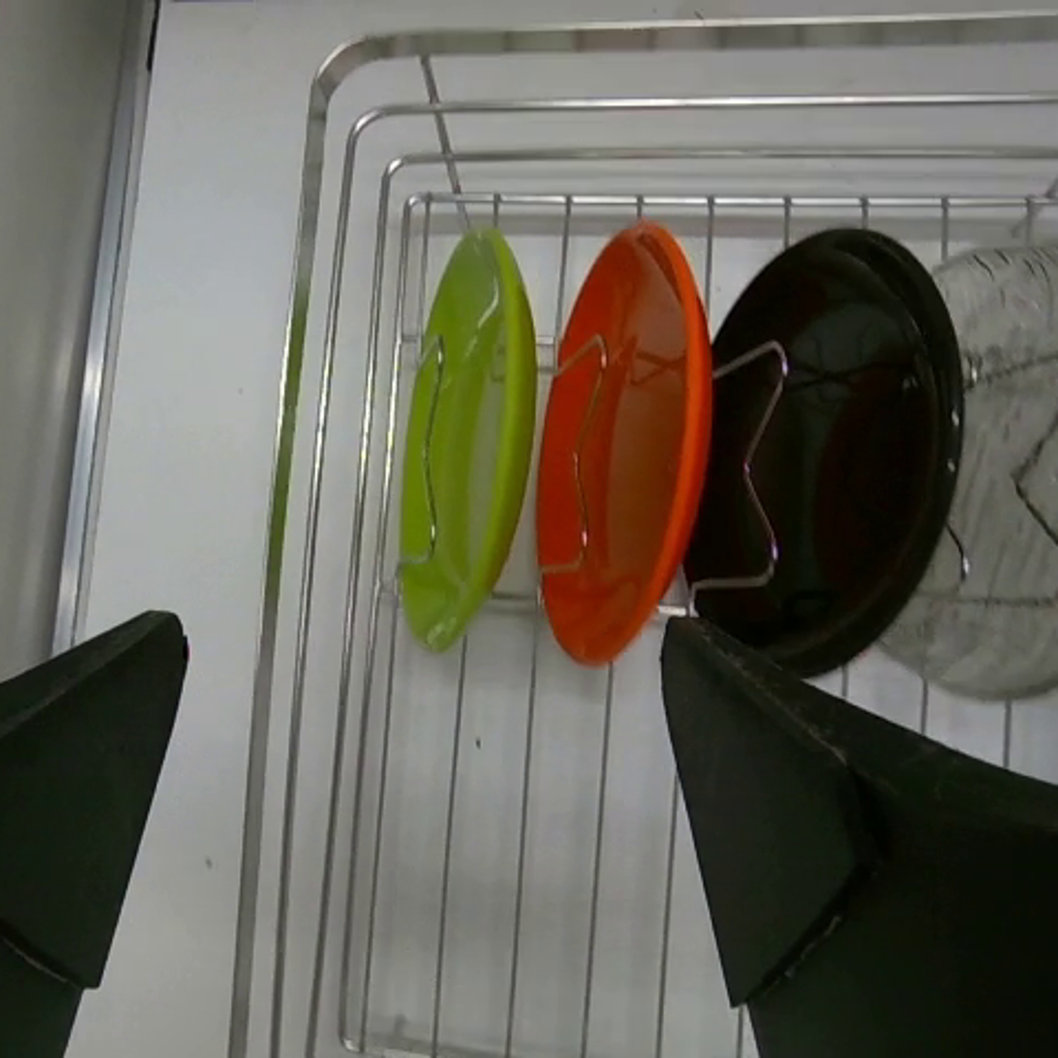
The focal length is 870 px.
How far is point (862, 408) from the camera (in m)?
0.257
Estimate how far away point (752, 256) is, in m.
0.373
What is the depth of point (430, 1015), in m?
0.374
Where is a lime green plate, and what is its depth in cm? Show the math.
Position in the image: (468, 452)
Opposite edges: (439, 649), (498, 235)
Apparent span = √((498 - 439)² + (649 - 235)²) = 418 px
True span ≈ 13.5 cm
Distance from the camera = focal length × true span / apparent span = 870 × 13.5 / 418 = 28.1 cm
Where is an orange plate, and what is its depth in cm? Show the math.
Position in the image: (624, 452)
Opposite edges: (601, 662), (649, 224)
Apparent span = √((649 - 601)² + (662 - 224)²) = 441 px
True span ≈ 14.1 cm
Distance from the camera = focal length × true span / apparent span = 870 × 14.1 / 441 = 27.8 cm
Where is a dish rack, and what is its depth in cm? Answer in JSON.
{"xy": [472, 880], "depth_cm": 37.5}
